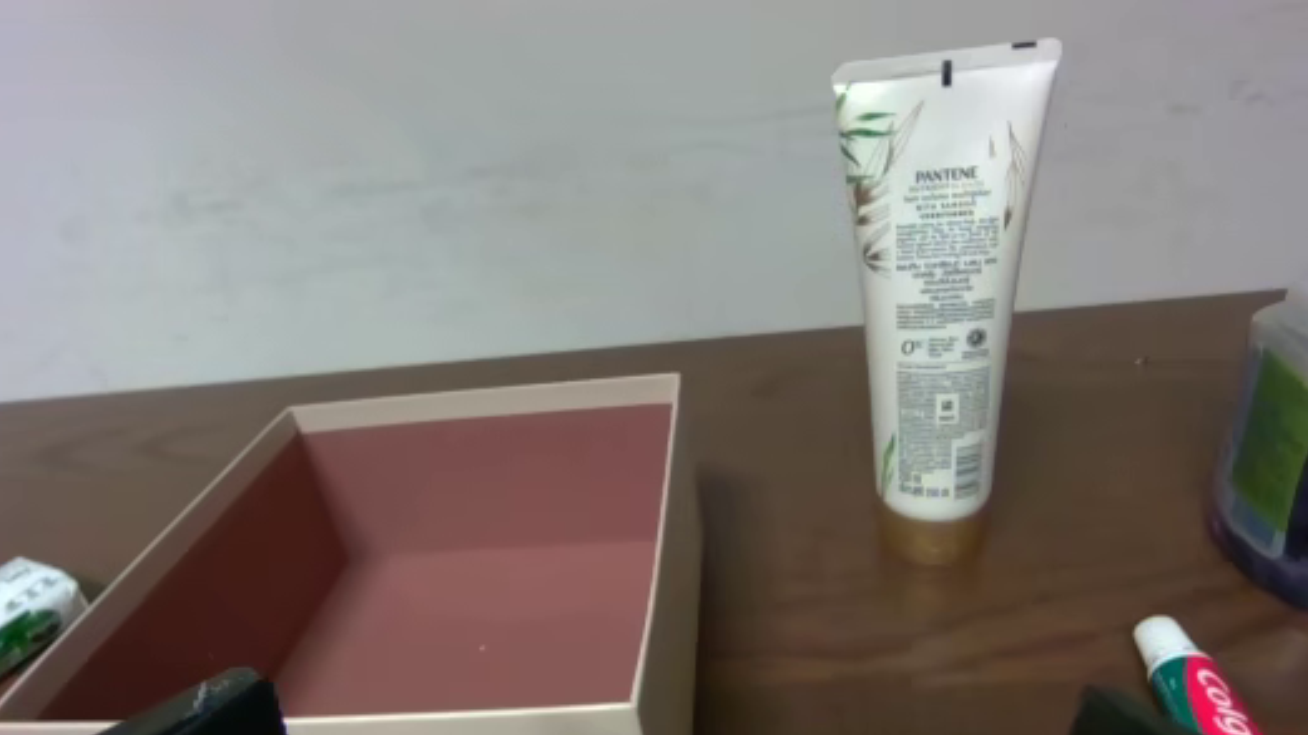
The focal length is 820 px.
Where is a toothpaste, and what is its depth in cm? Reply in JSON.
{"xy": [1211, 703], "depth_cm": 26.3}
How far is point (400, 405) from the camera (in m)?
0.381
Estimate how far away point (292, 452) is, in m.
0.381
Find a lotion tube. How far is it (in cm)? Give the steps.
Position in the image: (940, 277)
Edges: (944, 52), (992, 478)
Size in pixels = sqrt((992 - 944)**2 + (478 - 52)**2) = 429 px
True size ~ 17.2 cm
Depth = focal length * true size / size in pixels = 820 * 17.2 / 429 = 32.9 cm
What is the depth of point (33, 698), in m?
0.241
